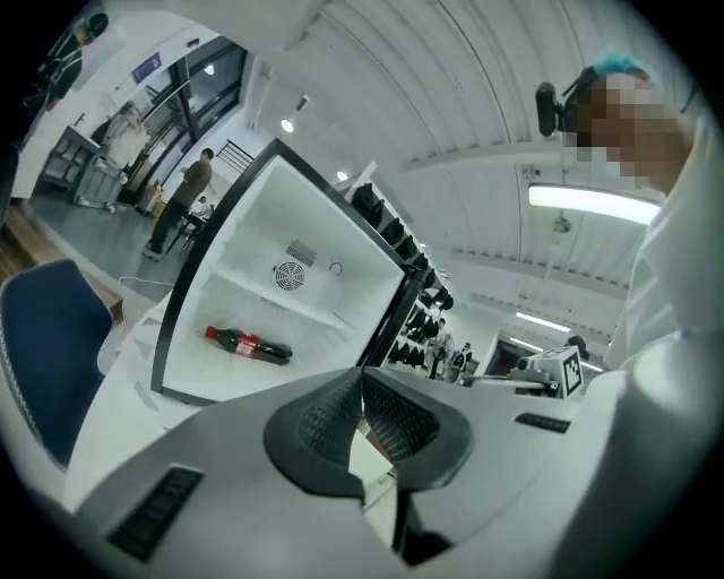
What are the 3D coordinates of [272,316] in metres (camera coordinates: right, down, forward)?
(-0.253, 0.081, 0.449)

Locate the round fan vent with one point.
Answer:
(287, 276)

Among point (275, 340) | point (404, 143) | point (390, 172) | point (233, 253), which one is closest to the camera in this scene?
point (233, 253)

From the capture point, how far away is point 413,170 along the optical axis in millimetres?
1711

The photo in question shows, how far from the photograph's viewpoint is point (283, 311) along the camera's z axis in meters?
0.468

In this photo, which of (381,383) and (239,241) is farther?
(239,241)

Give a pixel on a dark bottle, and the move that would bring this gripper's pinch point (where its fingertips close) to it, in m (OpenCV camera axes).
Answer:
(247, 346), offset (-0.293, 0.095, 0.259)

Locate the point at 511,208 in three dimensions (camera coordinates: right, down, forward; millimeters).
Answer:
(1701, -894, 1456)

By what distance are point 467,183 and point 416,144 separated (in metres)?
0.714

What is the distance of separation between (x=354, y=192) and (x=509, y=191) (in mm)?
1678

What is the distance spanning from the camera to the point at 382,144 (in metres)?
1.590

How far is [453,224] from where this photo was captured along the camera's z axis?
2303 millimetres

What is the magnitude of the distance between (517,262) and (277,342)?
318.5 cm

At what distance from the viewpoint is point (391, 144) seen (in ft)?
5.135

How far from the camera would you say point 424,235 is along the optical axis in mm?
2894

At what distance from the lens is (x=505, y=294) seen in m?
2.887

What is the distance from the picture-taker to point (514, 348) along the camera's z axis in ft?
12.039

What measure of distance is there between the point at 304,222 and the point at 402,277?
10.75 inches

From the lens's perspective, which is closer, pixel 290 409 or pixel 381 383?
pixel 290 409
